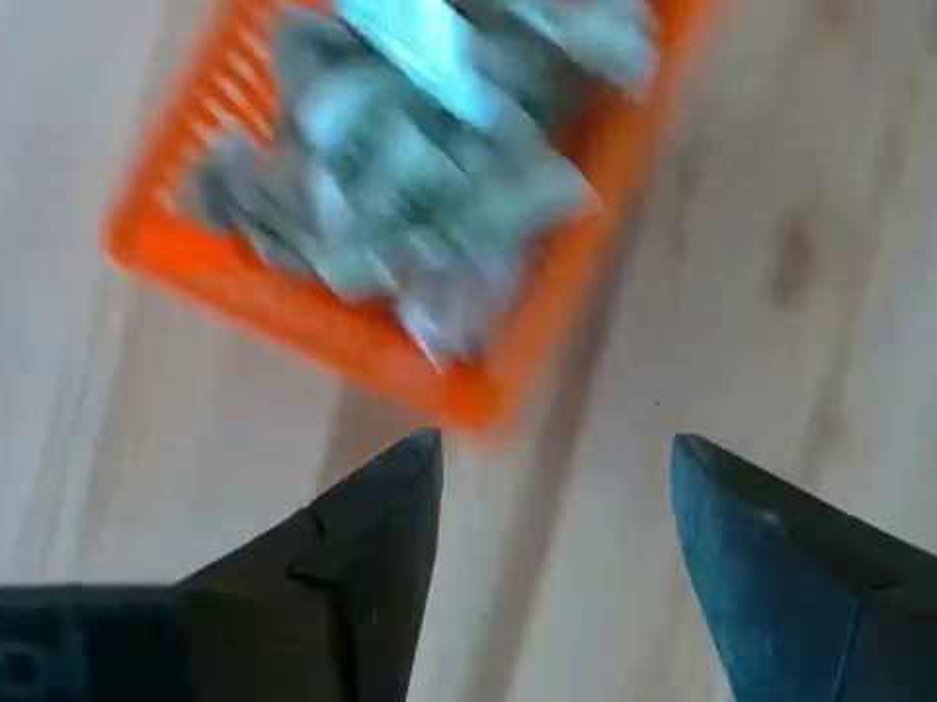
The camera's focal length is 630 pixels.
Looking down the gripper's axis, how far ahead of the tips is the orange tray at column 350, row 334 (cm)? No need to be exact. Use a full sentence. Along the tool axis, the orange tray at column 350, row 334 sits beyond the tool tip by 6 centimetres.
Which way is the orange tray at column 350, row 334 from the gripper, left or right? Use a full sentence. To grasp the orange tray at column 350, row 334, the jaws have to slide left.
